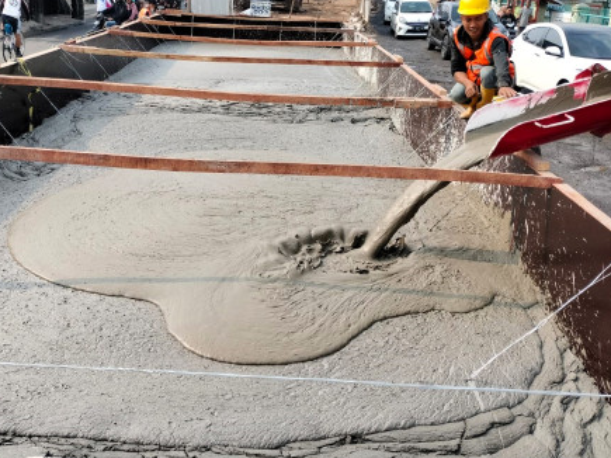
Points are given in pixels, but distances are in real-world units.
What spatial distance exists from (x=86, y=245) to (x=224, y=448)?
7.38 feet

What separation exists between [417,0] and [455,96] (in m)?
19.5

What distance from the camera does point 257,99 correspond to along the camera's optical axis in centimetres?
626

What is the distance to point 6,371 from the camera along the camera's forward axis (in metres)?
3.27

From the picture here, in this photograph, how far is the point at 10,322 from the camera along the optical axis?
147 inches

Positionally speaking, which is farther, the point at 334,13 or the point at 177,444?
the point at 334,13

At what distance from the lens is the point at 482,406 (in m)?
3.29

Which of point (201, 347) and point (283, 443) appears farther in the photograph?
point (201, 347)

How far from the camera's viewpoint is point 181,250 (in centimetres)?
459

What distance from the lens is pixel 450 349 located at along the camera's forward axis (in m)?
3.73

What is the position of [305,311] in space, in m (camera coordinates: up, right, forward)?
(-0.47, 0.00, 3.90)

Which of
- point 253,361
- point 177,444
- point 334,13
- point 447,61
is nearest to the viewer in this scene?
point 177,444

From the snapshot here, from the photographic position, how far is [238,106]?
9478mm

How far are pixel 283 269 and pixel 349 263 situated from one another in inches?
18.4

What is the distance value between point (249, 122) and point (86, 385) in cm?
572

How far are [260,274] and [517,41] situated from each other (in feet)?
33.3

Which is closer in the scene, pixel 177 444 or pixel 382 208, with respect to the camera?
pixel 177 444

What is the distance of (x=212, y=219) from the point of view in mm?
5066

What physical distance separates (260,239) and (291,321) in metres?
1.01

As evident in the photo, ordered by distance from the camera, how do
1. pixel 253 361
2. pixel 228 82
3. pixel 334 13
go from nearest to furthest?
pixel 253 361 < pixel 228 82 < pixel 334 13

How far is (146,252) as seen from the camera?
456cm

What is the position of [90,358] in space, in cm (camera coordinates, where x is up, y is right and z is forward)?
(-66, -109, 346)

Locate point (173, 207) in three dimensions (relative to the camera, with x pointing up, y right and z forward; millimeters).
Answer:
(168, -1020, 5269)
